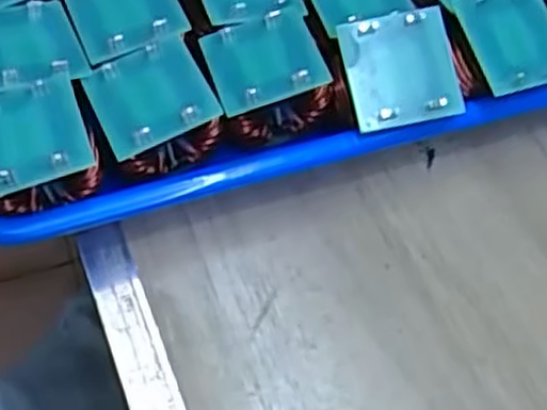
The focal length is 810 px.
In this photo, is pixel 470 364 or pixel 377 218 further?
pixel 377 218

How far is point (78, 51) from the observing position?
0.336 meters

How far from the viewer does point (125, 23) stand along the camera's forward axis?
34.6 cm

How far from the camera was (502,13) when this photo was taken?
36.2 centimetres

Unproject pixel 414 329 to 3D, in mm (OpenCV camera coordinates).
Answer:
(56, 50, 331)

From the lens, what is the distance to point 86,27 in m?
0.348

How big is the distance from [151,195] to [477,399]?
0.489 feet

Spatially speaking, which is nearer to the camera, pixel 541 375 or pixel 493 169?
pixel 541 375

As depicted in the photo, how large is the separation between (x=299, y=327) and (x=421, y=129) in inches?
3.89

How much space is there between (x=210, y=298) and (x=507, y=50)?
16.6 cm

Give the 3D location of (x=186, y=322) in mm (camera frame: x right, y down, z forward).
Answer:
(-35, 47, 323)

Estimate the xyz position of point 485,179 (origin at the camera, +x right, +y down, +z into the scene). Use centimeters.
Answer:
(9.6, -1.2, 37.7)

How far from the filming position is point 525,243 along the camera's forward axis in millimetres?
358

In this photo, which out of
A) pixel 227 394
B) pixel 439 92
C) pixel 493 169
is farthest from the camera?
pixel 493 169

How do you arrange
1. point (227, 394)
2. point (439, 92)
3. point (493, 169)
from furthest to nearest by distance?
1. point (493, 169)
2. point (439, 92)
3. point (227, 394)

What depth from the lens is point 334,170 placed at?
0.370 m

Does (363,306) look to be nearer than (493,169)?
Yes

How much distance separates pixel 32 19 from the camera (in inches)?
13.52

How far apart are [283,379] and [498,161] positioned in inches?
5.94

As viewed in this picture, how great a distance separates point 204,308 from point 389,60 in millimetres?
129

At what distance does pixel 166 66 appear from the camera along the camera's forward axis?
333mm

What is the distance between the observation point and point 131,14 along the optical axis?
349mm

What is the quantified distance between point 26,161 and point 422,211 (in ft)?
0.563
